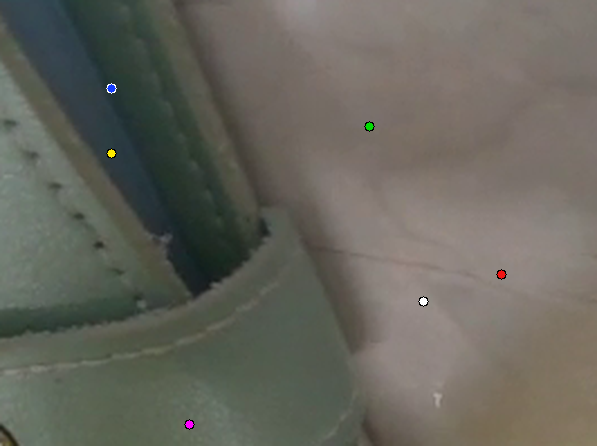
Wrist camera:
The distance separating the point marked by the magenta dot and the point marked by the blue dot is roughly one inch.
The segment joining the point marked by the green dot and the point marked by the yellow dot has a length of one inch.
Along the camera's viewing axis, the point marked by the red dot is three inches out.
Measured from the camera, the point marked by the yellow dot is three inches away.
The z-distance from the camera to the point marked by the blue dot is three inches.
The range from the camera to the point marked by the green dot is three inches.
